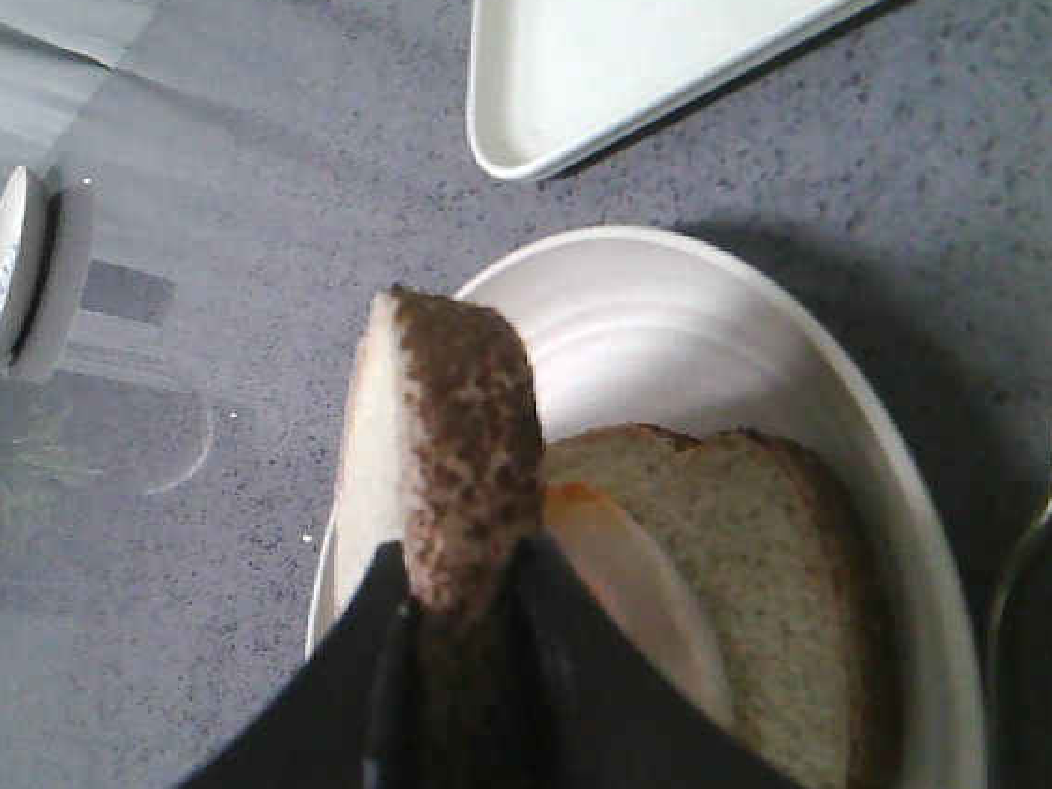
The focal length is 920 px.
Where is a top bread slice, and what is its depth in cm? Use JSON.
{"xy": [753, 520], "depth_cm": 17.0}
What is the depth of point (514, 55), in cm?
30.2
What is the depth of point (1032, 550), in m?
0.147
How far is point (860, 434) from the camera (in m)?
0.153
